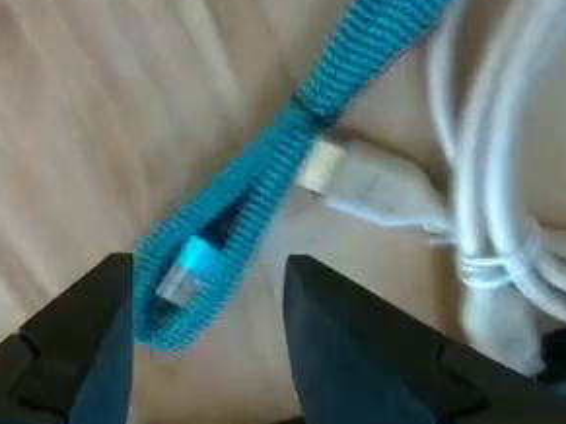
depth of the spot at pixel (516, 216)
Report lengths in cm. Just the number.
19
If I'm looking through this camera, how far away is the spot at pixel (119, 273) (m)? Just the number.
0.10
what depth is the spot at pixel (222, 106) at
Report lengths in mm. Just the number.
169
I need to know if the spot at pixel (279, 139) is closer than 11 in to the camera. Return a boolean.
True
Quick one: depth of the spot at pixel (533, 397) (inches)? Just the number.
3
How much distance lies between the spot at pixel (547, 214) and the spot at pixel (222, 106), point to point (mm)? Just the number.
112
